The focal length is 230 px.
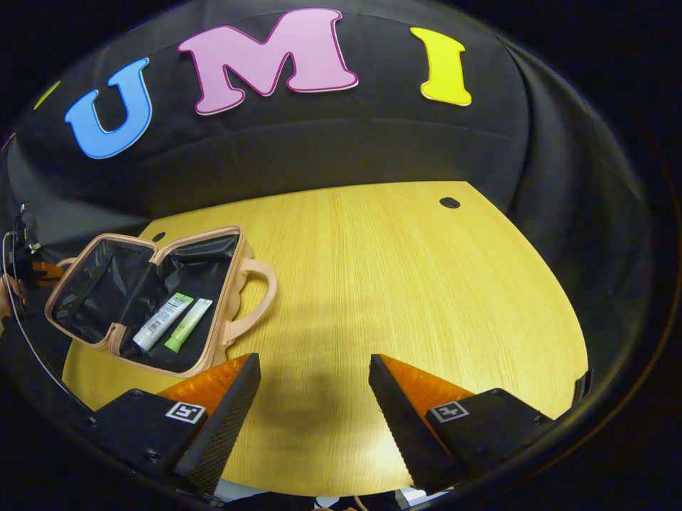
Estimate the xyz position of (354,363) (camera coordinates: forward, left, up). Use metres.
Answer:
(0.270, -0.023, -0.161)

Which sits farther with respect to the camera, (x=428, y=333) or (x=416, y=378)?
(x=428, y=333)

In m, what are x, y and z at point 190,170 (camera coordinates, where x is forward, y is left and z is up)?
(0.479, 0.397, 0.269)

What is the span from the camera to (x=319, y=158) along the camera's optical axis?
531mm

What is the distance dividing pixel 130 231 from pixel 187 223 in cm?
28.1

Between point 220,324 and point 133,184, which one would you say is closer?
point 220,324

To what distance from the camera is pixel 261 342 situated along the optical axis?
11.78 inches

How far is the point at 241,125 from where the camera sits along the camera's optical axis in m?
0.41

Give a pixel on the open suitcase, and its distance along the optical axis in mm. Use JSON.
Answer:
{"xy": [151, 301], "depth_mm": 333}

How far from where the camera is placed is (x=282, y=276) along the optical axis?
1.327 ft

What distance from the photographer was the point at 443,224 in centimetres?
49.2

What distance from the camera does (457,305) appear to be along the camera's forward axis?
32.8 centimetres

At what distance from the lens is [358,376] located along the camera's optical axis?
10.06 inches

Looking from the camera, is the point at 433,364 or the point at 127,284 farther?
the point at 127,284

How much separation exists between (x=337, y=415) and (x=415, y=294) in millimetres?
237

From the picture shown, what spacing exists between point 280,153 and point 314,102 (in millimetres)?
172

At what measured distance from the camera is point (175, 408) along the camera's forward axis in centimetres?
5.3

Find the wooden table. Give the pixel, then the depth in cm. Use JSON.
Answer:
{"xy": [393, 284], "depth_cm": 37.3}

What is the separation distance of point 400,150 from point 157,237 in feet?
2.59
